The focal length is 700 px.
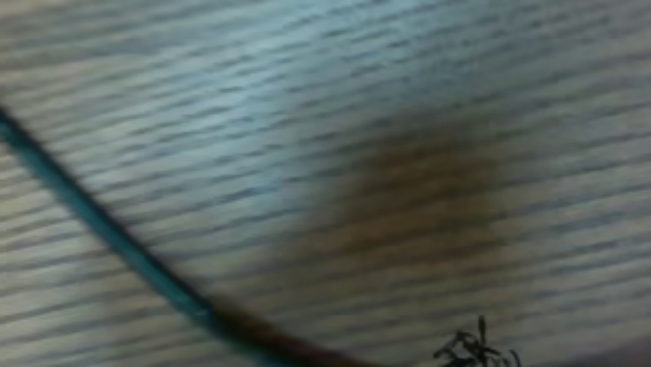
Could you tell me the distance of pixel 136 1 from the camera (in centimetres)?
14.3

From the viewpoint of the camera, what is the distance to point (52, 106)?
146 mm

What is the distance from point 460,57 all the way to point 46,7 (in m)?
0.088

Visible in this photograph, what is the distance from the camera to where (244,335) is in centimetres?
14.7

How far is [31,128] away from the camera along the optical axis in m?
0.146

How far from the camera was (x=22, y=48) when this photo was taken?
0.145 m

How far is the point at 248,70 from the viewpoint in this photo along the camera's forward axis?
14.3cm

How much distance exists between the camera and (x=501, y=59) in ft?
0.462

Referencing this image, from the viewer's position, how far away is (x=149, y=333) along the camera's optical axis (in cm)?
14.8

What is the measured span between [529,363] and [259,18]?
0.086 meters

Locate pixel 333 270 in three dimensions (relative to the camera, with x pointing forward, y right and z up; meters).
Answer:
(0.145, 0.001, -0.018)

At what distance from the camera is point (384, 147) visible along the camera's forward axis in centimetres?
14.3

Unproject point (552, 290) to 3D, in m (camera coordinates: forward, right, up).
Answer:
(0.143, 0.042, -0.020)

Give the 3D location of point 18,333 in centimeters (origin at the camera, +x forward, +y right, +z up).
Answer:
(15.0, -6.9, -3.4)

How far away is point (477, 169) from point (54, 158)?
8.8cm

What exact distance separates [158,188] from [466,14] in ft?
0.234
